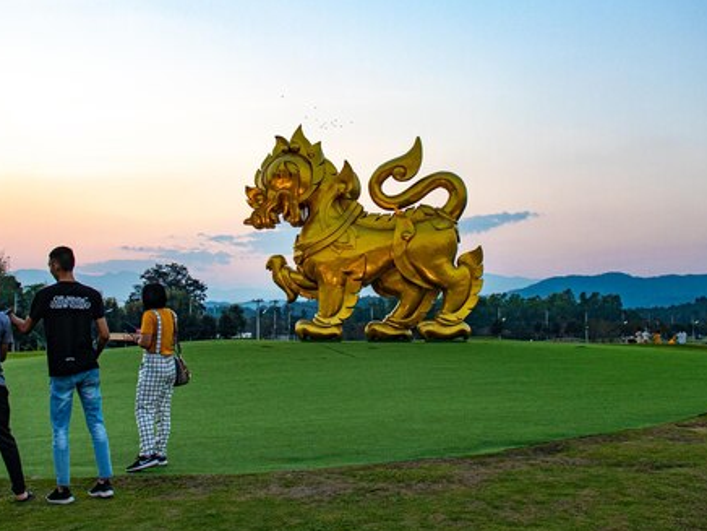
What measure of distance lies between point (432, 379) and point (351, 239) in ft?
18.1

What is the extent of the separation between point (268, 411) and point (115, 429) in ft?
6.72

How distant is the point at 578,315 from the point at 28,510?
60889 mm

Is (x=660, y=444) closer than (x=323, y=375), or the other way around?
(x=660, y=444)

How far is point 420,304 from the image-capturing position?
20253mm

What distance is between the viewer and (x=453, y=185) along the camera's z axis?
20086 mm

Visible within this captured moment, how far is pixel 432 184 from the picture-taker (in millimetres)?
20072

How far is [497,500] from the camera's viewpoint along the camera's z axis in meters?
6.87

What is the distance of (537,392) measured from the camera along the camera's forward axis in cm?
1321

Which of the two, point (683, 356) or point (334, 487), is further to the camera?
point (683, 356)

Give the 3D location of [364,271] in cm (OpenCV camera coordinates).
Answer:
(23, 14, 1949)

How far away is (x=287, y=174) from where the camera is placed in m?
19.5

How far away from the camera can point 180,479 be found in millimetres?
7714

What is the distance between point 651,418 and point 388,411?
326 centimetres

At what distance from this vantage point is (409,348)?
18846 mm

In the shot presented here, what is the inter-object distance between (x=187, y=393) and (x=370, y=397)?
9.48 feet

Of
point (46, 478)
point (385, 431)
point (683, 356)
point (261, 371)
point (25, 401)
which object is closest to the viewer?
point (46, 478)

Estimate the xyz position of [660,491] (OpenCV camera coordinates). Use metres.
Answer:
(2.48, 1.82, 7.11)

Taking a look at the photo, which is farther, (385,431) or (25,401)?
(25,401)

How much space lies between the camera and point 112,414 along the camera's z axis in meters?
11.9

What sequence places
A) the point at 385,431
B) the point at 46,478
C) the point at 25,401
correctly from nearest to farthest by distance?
the point at 46,478 → the point at 385,431 → the point at 25,401

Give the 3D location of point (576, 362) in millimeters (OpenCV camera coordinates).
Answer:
(4384, 1912, 17244)

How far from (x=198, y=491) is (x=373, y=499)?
1.51 metres
